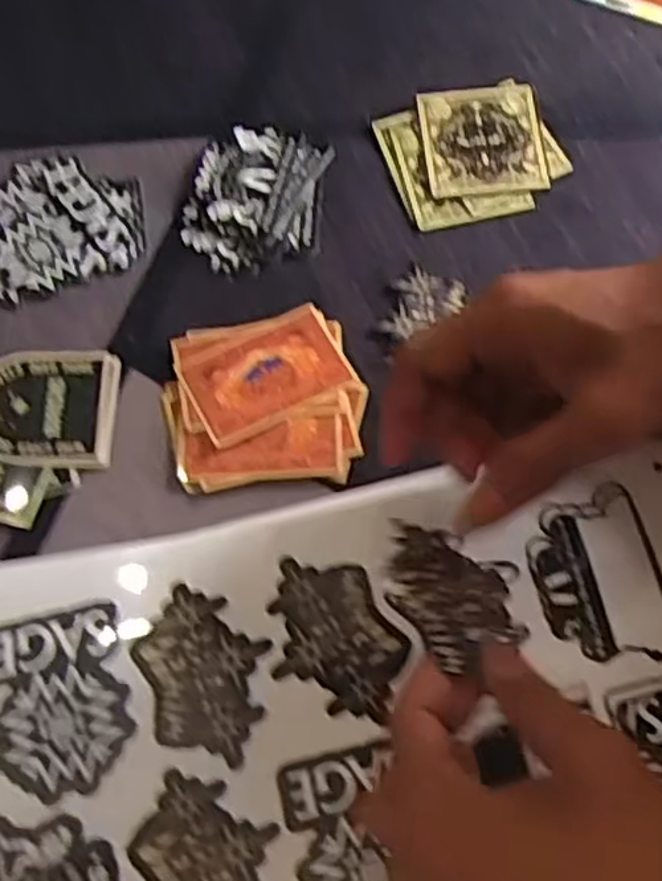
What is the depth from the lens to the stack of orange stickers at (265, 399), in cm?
42.5
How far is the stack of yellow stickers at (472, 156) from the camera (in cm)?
47.6
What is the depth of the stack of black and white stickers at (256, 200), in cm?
46.6
